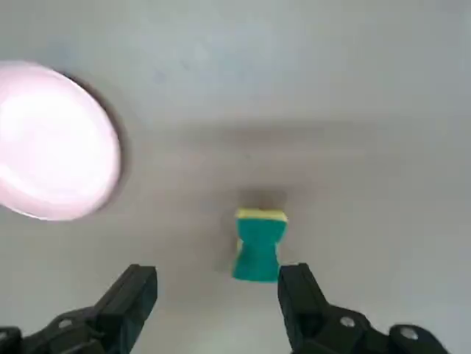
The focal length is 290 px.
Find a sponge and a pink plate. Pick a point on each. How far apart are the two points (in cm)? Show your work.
Sponge: pixel (262, 228), depth ≈ 37.0 cm
Pink plate: pixel (59, 147), depth ≈ 37.3 cm
Gap across the image ≈ 28.7 cm
Depth gap = 37.3 − 37.0 = 0.3 cm
Straight-line distance = √(gap across the image² + depth gap²) = √(28.7² + 0.3²) = 28.7 cm
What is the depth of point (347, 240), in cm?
41.2
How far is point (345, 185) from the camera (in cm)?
38.7
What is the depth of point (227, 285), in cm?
43.9
